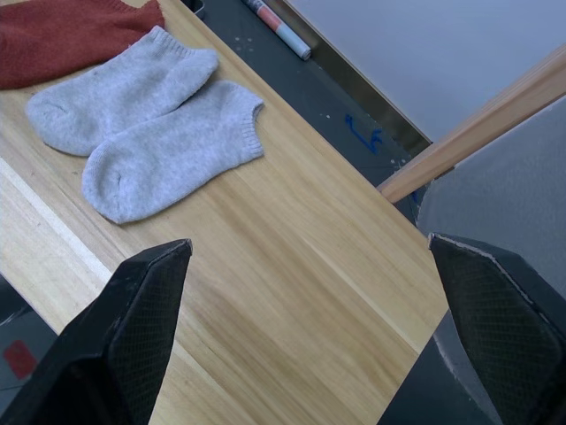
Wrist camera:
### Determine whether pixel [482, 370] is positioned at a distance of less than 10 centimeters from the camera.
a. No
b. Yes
b.

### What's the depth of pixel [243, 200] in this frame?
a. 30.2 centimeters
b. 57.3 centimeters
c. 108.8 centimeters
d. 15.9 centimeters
a.

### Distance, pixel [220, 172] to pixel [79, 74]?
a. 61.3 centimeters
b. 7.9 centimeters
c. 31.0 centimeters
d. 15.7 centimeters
d.

